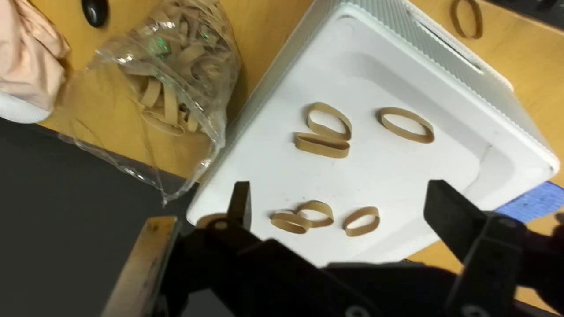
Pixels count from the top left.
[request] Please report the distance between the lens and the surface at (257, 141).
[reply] 361 millimetres
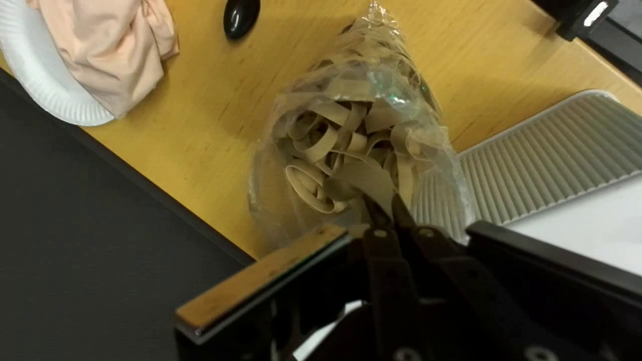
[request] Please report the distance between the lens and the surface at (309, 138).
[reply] 297 millimetres
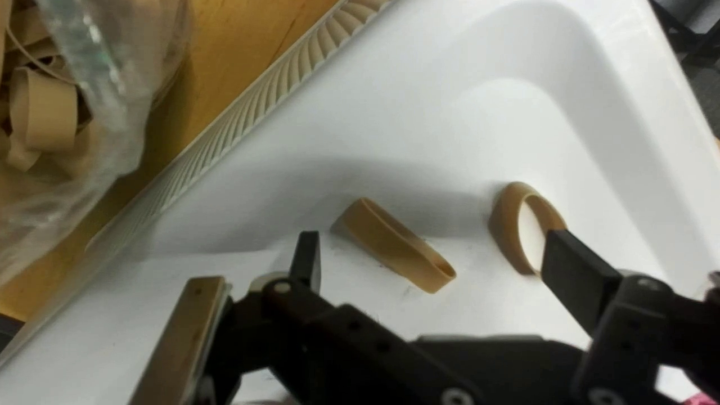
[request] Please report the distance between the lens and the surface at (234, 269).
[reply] 184 millimetres
